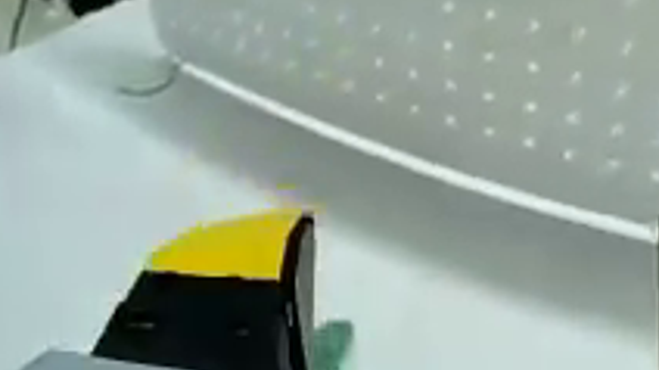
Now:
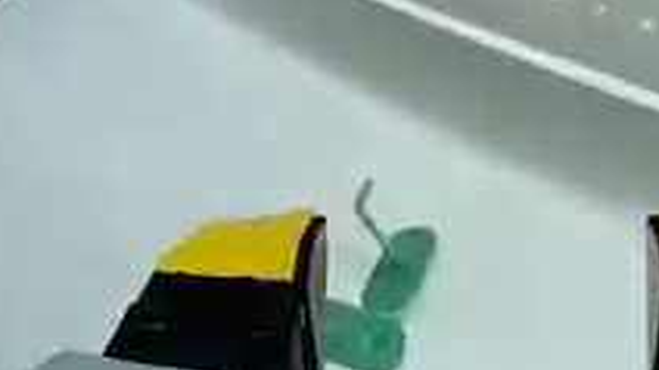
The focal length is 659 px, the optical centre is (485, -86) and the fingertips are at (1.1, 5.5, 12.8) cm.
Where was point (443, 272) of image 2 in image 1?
[363, 364]
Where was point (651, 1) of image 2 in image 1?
[570, 99]
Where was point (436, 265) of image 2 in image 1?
[355, 357]
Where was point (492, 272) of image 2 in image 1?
[419, 368]
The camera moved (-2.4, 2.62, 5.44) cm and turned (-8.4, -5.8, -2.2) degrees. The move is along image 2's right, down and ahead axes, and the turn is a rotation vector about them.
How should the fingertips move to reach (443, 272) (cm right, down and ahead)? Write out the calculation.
Same point in image 1: (363, 364)
Lens distortion: too large to triangulate
Estimated depth: about 24.0 cm
Right of the camera: about -1.7 cm
Down from the camera: about 14.6 cm
Offset = (right, down, depth) - fingertips = (-1.7, 14.6, 24.0) - (1.1, 5.5, 12.8) = (-2.8, 9.1, 11.2) cm
Between the fingers? no
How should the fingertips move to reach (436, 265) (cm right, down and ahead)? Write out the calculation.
Same point in image 1: (355, 357)
Lens distortion: too large to triangulate
Estimated depth: about 24.4 cm
Right of the camera: about -2.0 cm
Down from the camera: about 14.5 cm
Offset = (right, down, depth) - fingertips = (-2.0, 14.5, 24.4) - (1.1, 5.5, 12.8) = (-3.1, 9.0, 11.6) cm
Between the fingers? no
